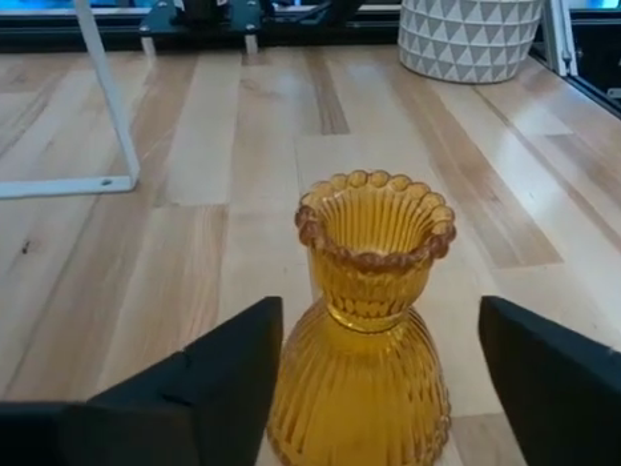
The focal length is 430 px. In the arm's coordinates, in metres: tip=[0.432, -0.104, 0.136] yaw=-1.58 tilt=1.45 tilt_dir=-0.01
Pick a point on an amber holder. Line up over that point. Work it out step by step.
Amber holder: pixel (369, 320)
Spot straight below the gripper: (384, 320)
Gap right in the picture: about -0.003 m
Gap up in the picture: about 0.002 m
Picture right, in the arm's axes = (cos(yaw), sin(yaw)) = (cos(-1.58), sin(-1.58)) = (-0.009, -1.000)
Picture up, in the arm's axes = (-sin(yaw), cos(yaw)) = (1.000, -0.009)
Move = gap right * picture right + gap up * picture up = -0.003 * (-0.009, -1.000) + 0.002 * (1.000, -0.009) = (0.002, 0.003) m
Goal = tip + move = (0.432, -0.104) + (0.002, 0.003) = (0.434, -0.101) m
Distance to move = sqrt(0.002^2 + 0.003^2) = 0.004 m
Lined up before the move (within 0.02 m)? 0.004 < 0.02, so yes
